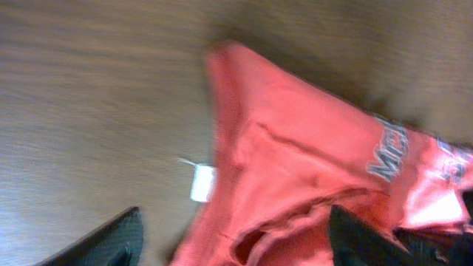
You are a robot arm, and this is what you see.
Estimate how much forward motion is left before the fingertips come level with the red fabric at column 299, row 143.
4 inches
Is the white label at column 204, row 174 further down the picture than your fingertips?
Nope
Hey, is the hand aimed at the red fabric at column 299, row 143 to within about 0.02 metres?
Nope
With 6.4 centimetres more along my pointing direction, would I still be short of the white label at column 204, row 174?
Yep
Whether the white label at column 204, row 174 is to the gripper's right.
Nope
